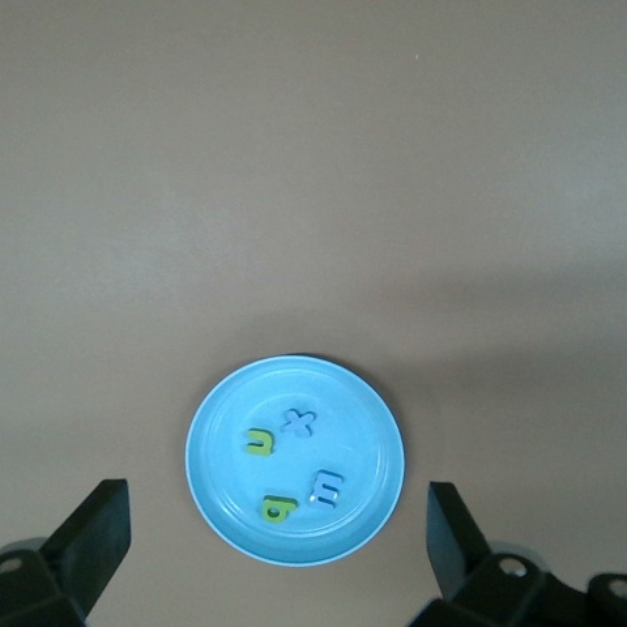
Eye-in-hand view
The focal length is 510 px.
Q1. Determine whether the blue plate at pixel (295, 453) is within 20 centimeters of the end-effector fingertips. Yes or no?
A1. No

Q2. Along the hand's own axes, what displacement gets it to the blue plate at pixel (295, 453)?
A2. Left: 0.3 centimeters; down: 9.3 centimeters; forward: 30.8 centimeters

